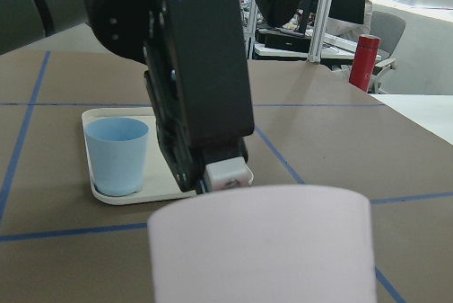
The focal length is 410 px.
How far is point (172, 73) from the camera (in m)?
0.203
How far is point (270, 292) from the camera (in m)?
0.129
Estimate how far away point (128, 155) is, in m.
0.500
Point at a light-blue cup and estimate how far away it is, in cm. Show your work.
Pixel: (113, 165)
Endpoints: (116, 117), (116, 195)
Size in the image = 195 - 117 = 78 px
Actual size ≈ 10.1 cm
Distance = focal length · actual size / size in the image = 410 · 10.1 / 78 = 53.1 cm
